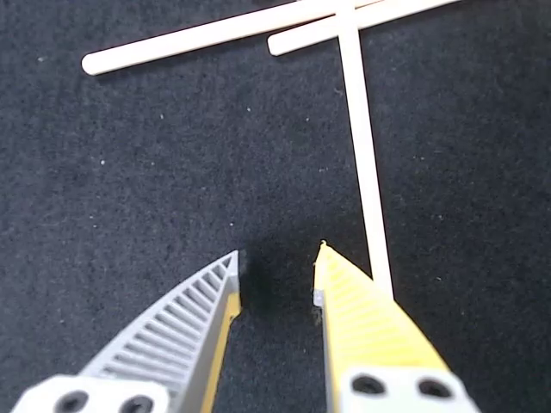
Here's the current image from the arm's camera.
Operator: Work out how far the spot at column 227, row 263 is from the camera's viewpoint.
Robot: approx. 11.6 cm
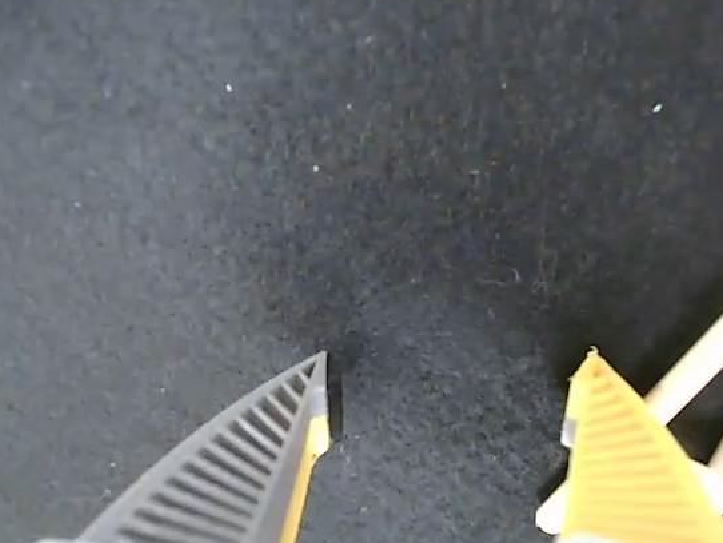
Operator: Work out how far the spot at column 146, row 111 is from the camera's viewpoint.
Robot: approx. 13.1 cm
